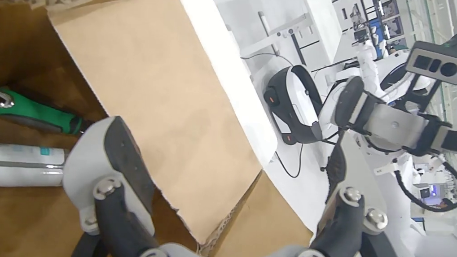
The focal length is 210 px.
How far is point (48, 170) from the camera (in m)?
0.198
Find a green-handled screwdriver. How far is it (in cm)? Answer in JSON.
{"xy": [6, 103], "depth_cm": 19.1}
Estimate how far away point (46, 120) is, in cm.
21.4
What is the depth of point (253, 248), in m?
0.220
